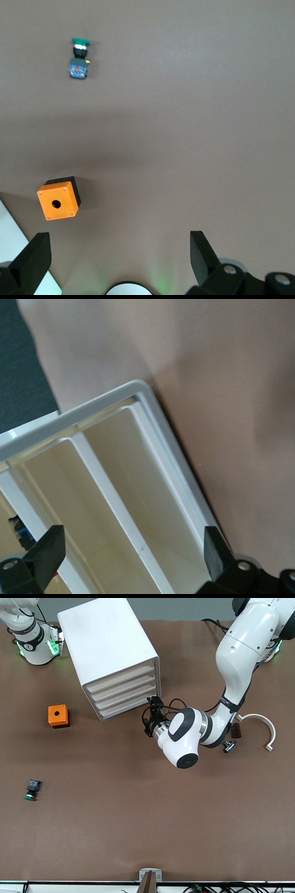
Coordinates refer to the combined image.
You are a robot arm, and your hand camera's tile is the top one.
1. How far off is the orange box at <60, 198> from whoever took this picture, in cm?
53.3 centimetres.
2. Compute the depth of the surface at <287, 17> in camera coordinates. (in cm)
49.9 centimetres.
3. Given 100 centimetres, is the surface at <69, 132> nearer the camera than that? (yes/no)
Yes.
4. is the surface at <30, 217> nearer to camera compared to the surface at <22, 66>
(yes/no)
No.
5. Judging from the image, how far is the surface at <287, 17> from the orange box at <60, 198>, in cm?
61.9 centimetres.
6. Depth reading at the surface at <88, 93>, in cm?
53.1 centimetres.
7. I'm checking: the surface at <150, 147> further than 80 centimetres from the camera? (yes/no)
No.
